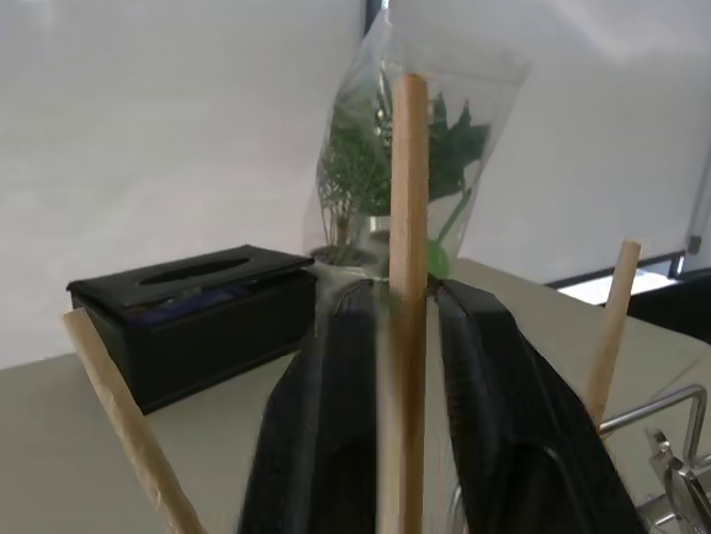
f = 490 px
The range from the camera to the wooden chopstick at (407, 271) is 104 mm.
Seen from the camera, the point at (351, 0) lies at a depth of 750 mm.
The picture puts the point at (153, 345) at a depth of 406 mm.
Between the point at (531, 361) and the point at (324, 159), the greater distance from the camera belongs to the point at (324, 159).
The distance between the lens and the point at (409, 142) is 106 mm.
